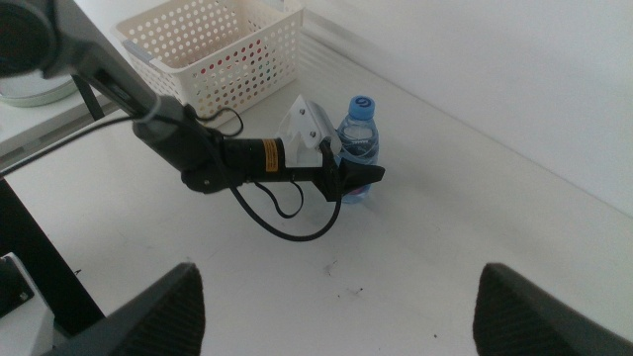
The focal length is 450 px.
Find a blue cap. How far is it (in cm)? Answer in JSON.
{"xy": [361, 104], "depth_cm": 55.3}
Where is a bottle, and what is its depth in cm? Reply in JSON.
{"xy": [357, 130], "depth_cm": 56.5}
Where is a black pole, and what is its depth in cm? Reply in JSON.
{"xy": [25, 241], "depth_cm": 61.5}
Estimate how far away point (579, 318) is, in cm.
8.7
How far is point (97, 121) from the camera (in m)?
0.785
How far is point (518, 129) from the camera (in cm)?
71.3
